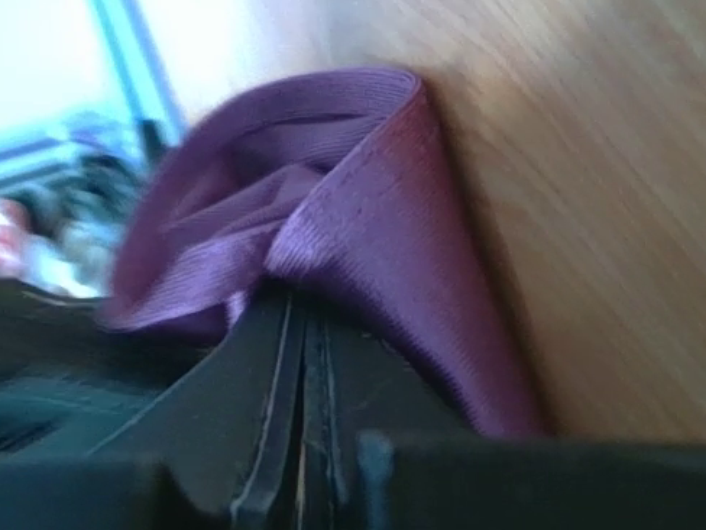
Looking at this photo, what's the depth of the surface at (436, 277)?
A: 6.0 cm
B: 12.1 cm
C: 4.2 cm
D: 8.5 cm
B
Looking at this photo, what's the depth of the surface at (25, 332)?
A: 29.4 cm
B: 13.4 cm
B
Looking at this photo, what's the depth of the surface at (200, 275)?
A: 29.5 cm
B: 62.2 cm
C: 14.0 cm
C
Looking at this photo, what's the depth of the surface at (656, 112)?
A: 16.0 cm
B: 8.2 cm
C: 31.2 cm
B
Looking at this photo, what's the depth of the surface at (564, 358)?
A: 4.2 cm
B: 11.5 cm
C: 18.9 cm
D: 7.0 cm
B
